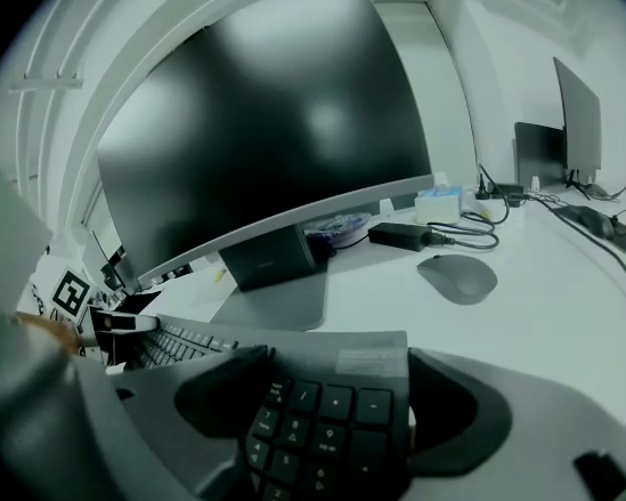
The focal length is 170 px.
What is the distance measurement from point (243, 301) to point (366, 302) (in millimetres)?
221

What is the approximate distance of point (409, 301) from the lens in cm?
18.0

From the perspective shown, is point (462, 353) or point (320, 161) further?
point (320, 161)

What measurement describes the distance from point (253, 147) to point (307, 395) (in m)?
0.23

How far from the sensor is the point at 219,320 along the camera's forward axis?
274mm

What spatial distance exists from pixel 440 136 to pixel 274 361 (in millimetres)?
958

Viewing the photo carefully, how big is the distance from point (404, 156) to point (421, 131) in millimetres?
36

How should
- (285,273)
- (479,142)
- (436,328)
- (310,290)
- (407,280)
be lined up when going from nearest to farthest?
(436,328)
(407,280)
(310,290)
(285,273)
(479,142)

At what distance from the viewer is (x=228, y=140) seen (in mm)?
180

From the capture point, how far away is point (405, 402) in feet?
0.21

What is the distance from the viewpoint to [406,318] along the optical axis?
16.0 centimetres

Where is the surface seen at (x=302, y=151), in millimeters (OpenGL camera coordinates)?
(-13, 107, -175)

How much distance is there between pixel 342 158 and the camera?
0.17 metres

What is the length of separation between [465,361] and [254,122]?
0.27 metres

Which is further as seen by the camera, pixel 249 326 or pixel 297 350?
pixel 249 326

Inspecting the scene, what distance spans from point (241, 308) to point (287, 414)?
23.5 cm

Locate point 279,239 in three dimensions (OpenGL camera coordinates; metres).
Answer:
(-0.056, 0.019, -0.291)

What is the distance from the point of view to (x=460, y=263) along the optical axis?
0.540ft

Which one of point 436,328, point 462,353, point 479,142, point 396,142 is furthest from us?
point 479,142

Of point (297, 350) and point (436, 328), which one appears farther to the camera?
point (436, 328)

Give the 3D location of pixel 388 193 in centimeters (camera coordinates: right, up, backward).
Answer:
(8.1, 6.4, -17.6)

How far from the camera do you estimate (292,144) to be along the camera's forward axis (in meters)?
0.17

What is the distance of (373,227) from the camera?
365 mm
